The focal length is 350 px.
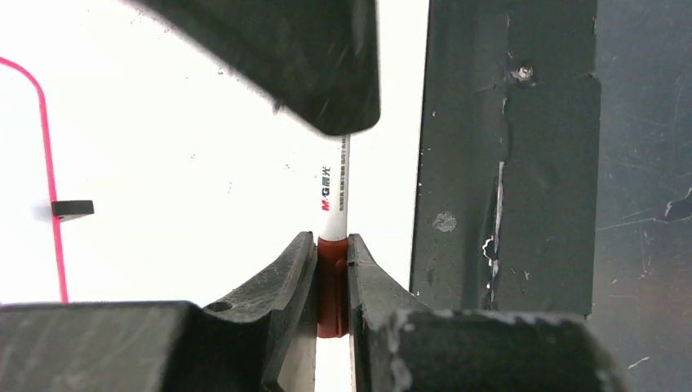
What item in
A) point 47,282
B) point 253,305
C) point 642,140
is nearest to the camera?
point 253,305

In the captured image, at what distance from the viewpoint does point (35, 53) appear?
33.5cm

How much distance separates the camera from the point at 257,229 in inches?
11.68

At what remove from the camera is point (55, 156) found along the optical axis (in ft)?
1.070

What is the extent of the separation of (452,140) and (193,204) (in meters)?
0.224

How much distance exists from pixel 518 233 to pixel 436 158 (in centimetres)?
8.4

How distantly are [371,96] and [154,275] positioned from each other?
307mm

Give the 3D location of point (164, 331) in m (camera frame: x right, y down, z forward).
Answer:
(-0.017, 0.012, 0.033)

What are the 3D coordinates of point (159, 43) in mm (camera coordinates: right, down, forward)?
(-168, -143, 319)

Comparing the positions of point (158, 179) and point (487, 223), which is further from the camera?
point (158, 179)

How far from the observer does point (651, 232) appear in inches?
10.09

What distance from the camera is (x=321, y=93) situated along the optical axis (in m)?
0.062

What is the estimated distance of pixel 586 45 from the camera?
269 millimetres

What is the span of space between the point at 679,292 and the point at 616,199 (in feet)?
0.256

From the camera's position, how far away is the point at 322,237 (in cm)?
12.1

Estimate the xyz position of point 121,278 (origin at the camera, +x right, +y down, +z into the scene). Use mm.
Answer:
(-197, 69, 310)

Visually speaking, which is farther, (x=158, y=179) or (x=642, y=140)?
(x=158, y=179)

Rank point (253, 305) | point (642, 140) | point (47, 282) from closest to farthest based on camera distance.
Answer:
point (253, 305), point (642, 140), point (47, 282)

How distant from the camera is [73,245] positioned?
0.318m

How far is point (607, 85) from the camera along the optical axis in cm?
26.6

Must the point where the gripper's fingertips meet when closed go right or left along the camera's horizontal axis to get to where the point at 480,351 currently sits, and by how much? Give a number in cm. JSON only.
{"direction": "right", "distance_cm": 1.7}

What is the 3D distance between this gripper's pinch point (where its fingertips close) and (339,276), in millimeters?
32

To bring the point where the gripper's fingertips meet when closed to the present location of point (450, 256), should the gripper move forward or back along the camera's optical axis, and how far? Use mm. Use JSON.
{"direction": "forward", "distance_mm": 125}

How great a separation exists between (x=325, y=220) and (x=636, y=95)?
282 mm

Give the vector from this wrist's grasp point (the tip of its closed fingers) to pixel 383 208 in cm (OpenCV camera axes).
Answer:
(3.6, -1.0, 13.5)

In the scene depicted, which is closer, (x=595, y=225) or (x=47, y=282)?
(x=595, y=225)

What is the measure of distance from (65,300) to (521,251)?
15.23 inches
